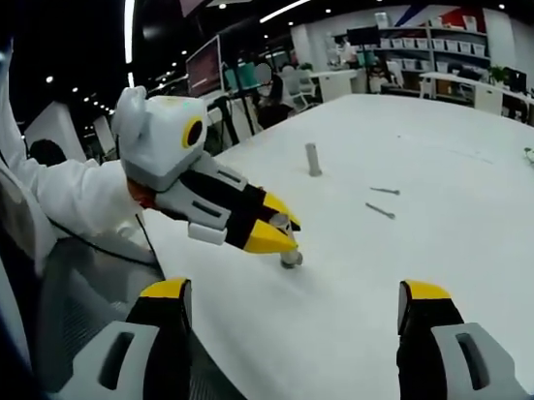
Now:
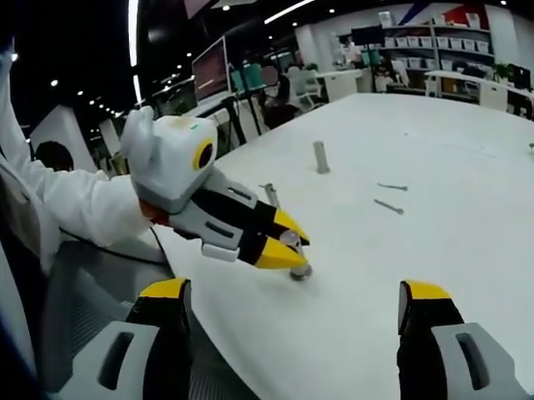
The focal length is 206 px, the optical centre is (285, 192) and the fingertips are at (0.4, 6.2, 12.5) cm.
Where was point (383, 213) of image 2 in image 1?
[375, 217]
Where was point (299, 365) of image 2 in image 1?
[293, 362]
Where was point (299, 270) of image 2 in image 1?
[290, 258]
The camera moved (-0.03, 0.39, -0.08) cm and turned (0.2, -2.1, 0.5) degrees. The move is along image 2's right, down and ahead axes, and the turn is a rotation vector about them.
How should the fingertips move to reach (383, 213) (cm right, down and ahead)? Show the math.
In image 1: (375, 217)
Lens distortion: small
With the camera's turn undone = (375, 217) rotated by (-0.2, 2.1, -0.5) degrees = (384, 217)
Shift in y = 217 - 213 = 4 px, too small to triangulate
Estimated depth ≈ 26.9 cm
Right of the camera ≈ 14.0 cm
Down from the camera ≈ 3.0 cm
From the fingertips = (right, down, depth) - fingertips = (14.0, 3.0, 26.9) - (0.4, 6.2, 12.5) = (13.6, -3.2, 14.4) cm
Between the fingers? no
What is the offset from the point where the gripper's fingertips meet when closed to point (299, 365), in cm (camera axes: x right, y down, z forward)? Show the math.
In image 1: (293, 362)
Lens distortion: too large to triangulate
Estimated depth ≈ 13.7 cm
Right of the camera ≈ 1.3 cm
Down from the camera ≈ 15.6 cm
From the fingertips = (right, down, depth) - fingertips = (1.3, 15.6, 13.7) - (0.4, 6.2, 12.5) = (0.9, 9.4, 1.2) cm
Between the fingers? no
